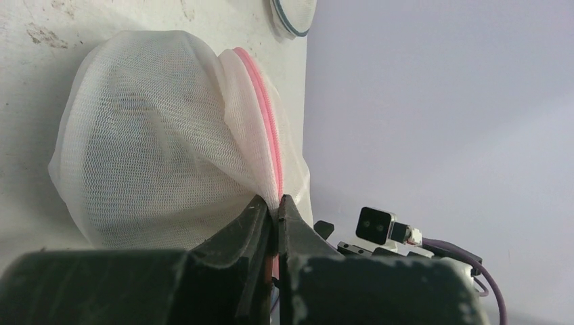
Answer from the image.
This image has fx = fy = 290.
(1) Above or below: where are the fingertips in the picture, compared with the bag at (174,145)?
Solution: Below.
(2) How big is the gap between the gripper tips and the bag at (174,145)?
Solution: Approx. 5.8 centimeters.
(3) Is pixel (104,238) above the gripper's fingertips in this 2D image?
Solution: No.
